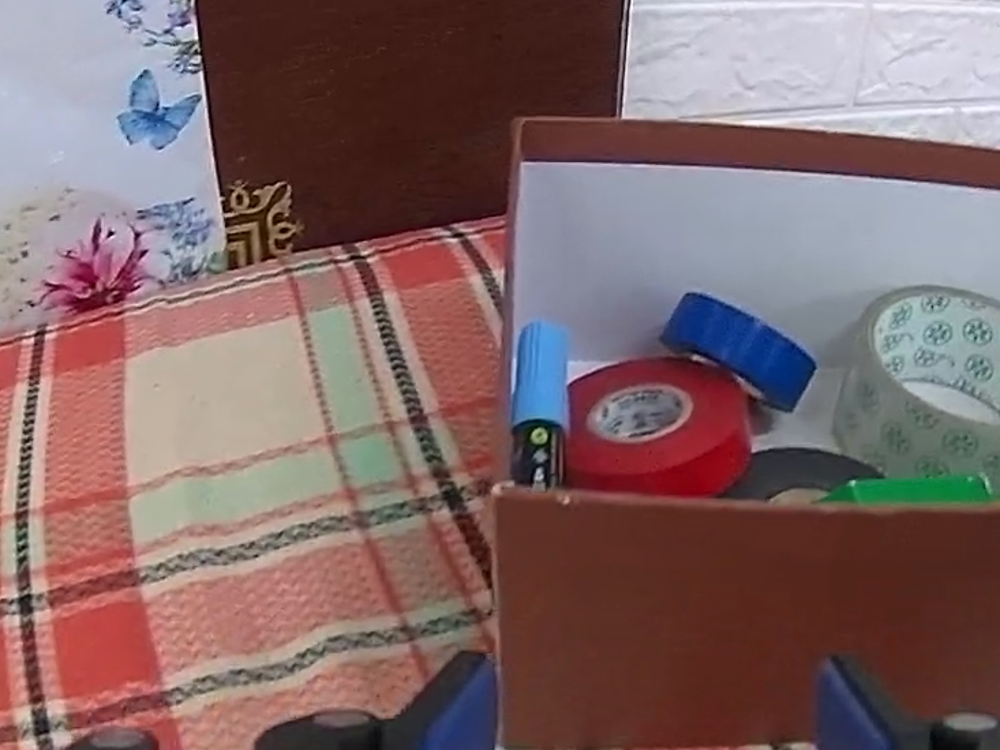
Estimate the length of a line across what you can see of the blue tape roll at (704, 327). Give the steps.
Physical span ~ 5.2 cm
Edges: (674, 311), (805, 387)
Apparent span = sqrt((805 - 674)**2 + (387 - 311)**2) = 151 px
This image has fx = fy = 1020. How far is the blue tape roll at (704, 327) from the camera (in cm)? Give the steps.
Distance = focal length * physical span / apparent span = 1020 * 5.2 / 151 = 35.1 cm
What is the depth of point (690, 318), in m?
0.349
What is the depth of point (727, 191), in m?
0.350
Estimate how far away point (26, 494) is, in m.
0.309
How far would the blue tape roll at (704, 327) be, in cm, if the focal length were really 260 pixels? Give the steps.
Distance = focal length * physical span / apparent span = 260 * 5.2 / 151 = 9.0 cm
